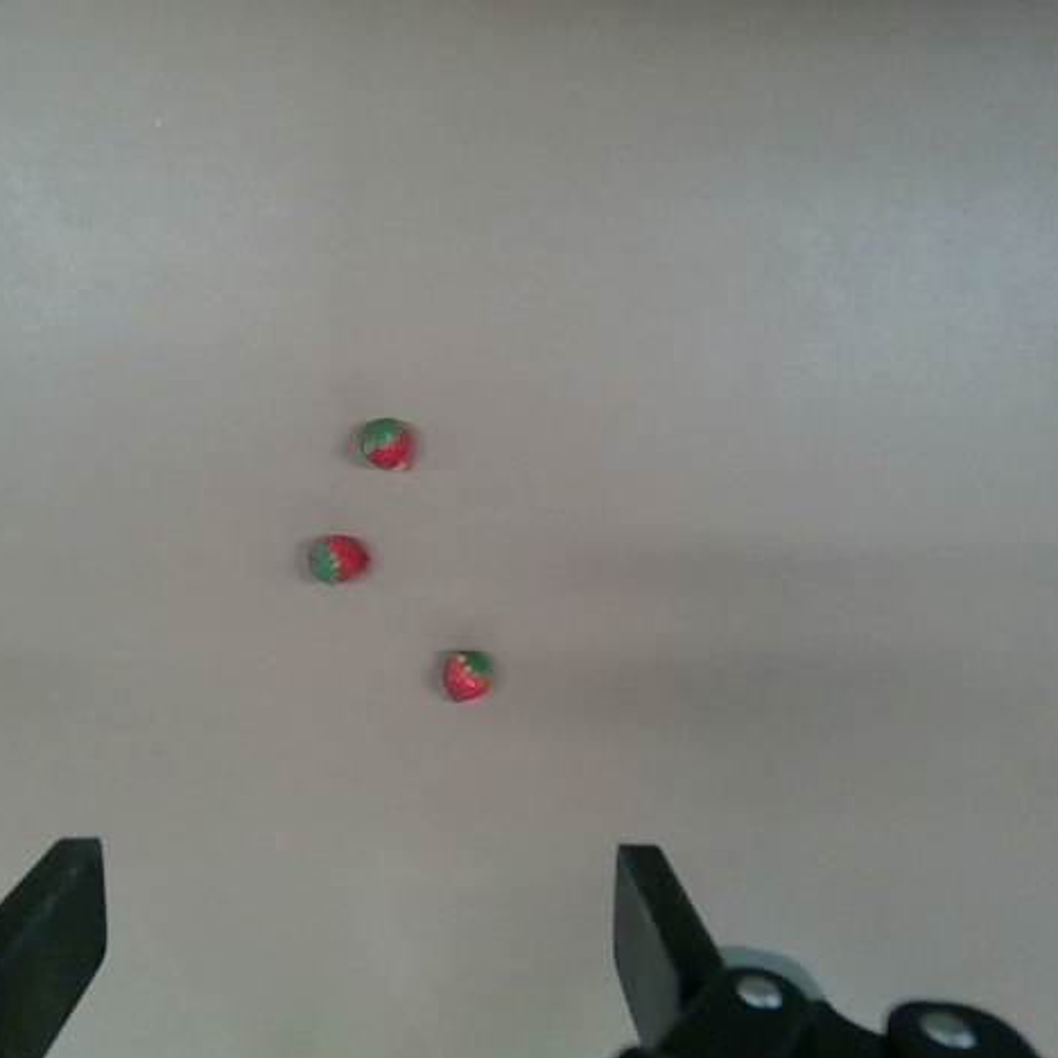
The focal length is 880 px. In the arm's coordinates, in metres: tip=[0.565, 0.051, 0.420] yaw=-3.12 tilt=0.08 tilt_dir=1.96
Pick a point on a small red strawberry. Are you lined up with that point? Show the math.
Small red strawberry: at (469, 668)
Spot straight below the gripper: (385, 517)
Error right in the picture ≈ 0.054 m
Error up in the picture ≈ -0.101 m
Picture right, in the arm's axes = (cos(yaw), sin(yaw)) = (cos(-3.12), sin(-3.12)) = (-1.000, -0.022)
Picture up, in the arm's axes = (-sin(yaw), cos(yaw)) = (0.022, -1.000)
Move = error right × picture right + error up × picture up = 0.054 × (-1.000, -0.022) + (-0.101) × (0.022, -1.000) = (-0.056, 0.100) m
New position = tip + move = (0.565, 0.051) + (-0.056, 0.100) = (0.509, 0.151) m
Distance to move = √((-0.056)² + 0.100²) = 0.115 m
Lined up (within 0.02 m)? 0.115 ≥ 0.02, so no
